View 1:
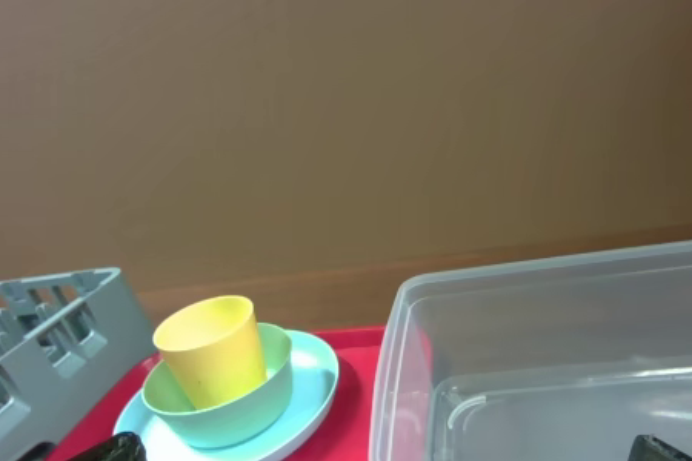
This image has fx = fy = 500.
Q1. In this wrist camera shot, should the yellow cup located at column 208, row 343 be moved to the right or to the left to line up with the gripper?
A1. right

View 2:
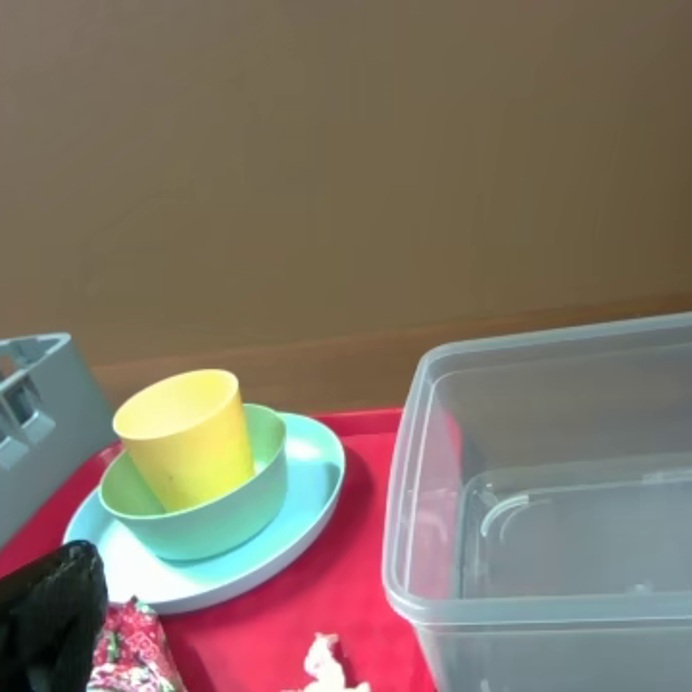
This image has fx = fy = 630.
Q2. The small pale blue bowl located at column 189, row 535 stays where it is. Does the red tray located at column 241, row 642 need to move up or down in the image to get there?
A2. up

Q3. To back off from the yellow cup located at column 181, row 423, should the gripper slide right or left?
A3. right

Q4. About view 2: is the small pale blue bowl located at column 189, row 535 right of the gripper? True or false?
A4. false

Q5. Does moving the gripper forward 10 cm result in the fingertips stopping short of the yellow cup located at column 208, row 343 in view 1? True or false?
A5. true

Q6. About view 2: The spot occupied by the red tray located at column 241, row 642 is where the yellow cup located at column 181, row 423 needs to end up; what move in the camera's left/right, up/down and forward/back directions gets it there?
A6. 4.6 cm to the right, 10.6 cm down, 4.5 cm back

